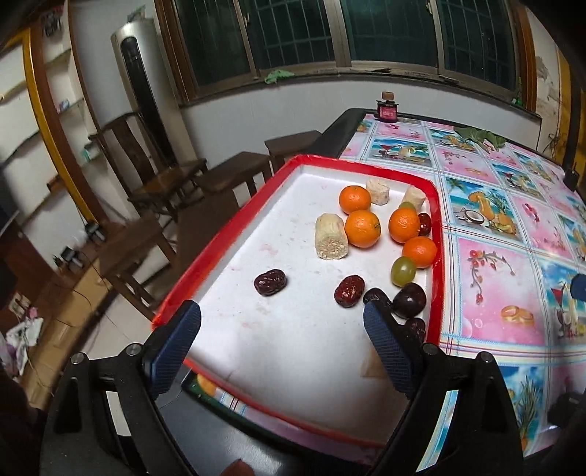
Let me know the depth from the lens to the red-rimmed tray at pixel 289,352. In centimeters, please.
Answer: ~16 cm
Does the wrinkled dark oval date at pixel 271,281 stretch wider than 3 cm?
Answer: nope
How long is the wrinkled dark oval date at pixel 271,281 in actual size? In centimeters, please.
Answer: ~3 cm
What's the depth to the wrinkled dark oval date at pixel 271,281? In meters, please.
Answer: ~0.19 m
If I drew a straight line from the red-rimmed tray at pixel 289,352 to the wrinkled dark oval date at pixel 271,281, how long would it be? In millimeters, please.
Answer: ~61 mm
